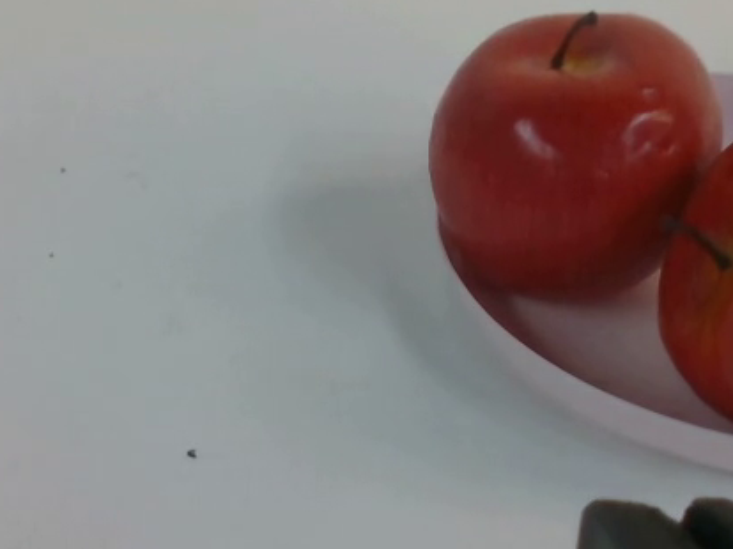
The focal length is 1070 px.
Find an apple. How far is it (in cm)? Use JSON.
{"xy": [579, 123], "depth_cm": 27.9}
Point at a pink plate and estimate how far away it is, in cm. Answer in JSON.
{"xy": [595, 358], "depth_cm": 30.8}
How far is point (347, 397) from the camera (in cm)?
30.8
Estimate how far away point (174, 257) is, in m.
0.361
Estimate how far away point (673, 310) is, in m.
0.281
